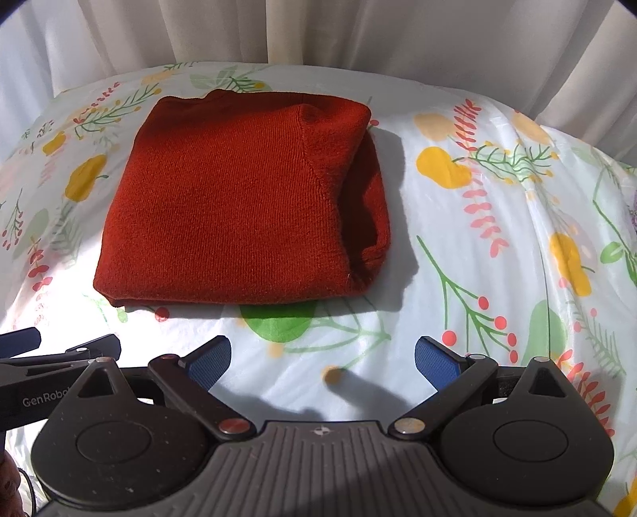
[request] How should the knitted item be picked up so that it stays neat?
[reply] Support it from underneath and keep it level so its layers don't come undone.
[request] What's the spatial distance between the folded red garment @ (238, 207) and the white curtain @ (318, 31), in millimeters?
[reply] 361 millimeters
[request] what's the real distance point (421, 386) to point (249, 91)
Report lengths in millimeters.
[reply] 390 millimeters
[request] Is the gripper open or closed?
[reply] The gripper is open, with its two jaws spread apart.
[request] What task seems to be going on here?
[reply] Folding clothes
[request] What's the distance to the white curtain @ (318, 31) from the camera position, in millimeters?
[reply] 356 millimeters
